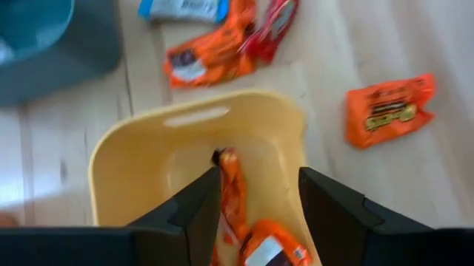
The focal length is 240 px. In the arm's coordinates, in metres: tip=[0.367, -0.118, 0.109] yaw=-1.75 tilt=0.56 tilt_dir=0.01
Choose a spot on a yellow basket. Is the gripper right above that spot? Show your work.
Yellow basket: at (152, 154)
Spot straight below the gripper: (265, 179)
Error right in the image: about -0.092 m
Error up in the image: about 0.020 m
Image right, in the arm's axes = (cos(yaw), sin(yaw)) = (cos(-1.75), sin(-1.75)) = (-0.178, -0.984)
Image up, in the arm's axes = (-sin(yaw), cos(yaw)) = (0.984, -0.178)
Move = error right * image right + error up * image up = -0.092 * (-0.178, -0.984) + 0.020 * (0.984, -0.178) = (0.036, 0.087) m
New position = tip + move = (0.367, -0.118) + (0.036, 0.087) = (0.403, -0.031) m
Distance to move = sqrt(0.036^2 + 0.087^2) = 0.094 m
Lined up (within 0.02 m)? 0.094 >= 0.02, so no
